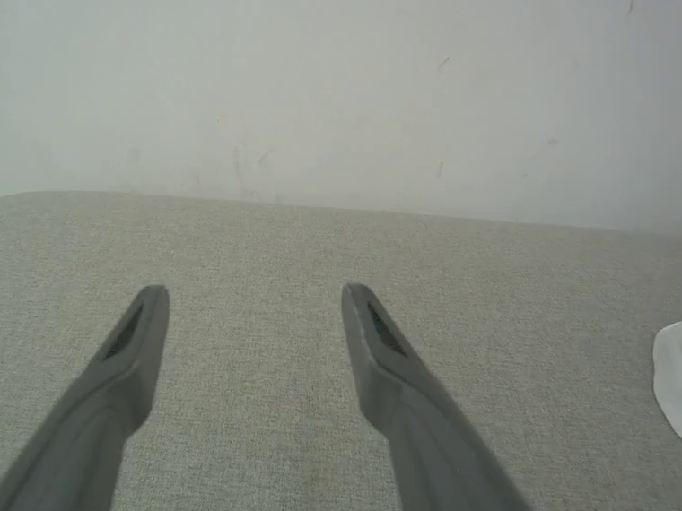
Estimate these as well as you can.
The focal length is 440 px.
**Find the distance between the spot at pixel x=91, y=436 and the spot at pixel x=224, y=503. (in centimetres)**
16.5 cm

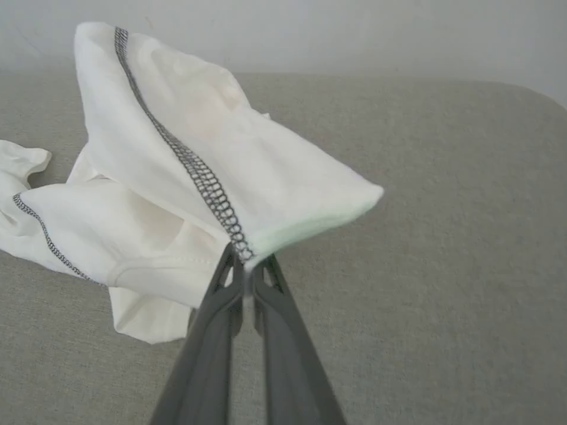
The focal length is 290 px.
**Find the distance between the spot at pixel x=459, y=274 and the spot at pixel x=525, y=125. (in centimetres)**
22.3 cm

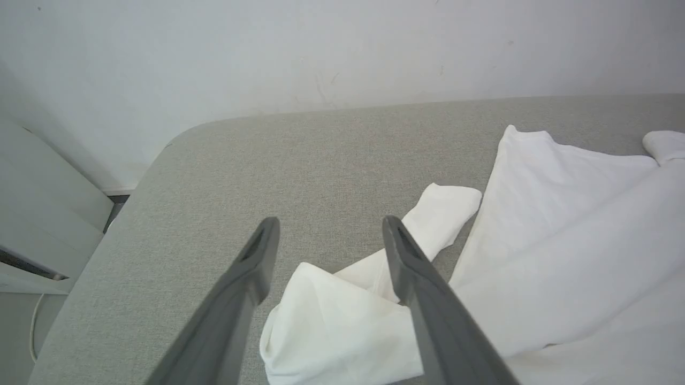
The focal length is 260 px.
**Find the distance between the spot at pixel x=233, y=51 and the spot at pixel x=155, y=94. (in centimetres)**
24.1 cm

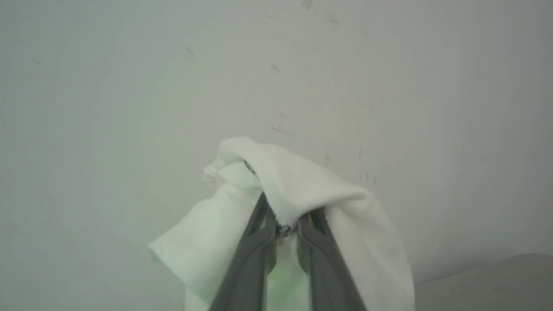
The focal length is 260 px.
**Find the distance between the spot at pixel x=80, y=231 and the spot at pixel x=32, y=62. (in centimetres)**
27.1 cm

